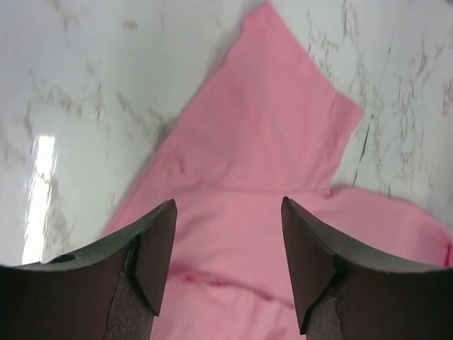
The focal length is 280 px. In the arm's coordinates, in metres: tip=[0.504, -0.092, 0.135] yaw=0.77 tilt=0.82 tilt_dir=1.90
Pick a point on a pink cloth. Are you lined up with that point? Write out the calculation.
Pink cloth: pixel (262, 136)
Spot straight below the gripper: (175, 172)
Gap right in the picture ≈ 0.092 m
Gap up in the picture ≈ 0.032 m
Picture right, in the arm's axes = (cos(yaw), sin(yaw)) = (cos(0.77), sin(0.77)) = (0.718, 0.696)
Picture up, in the arm's axes = (-sin(yaw), cos(yaw)) = (-0.696, 0.718)
Move = gap right * picture right + gap up * picture up = 0.092 * (0.718, 0.696) + 0.032 * (-0.696, 0.718) = (0.044, 0.087) m
Goal = tip + move = (0.504, -0.092) + (0.044, 0.087) = (0.548, -0.005) m
Length of the move = sqrt(0.044^2 + 0.087^2) = 0.097 m
Lined up (within 0.02 m)? 0.097 >= 0.02, so no
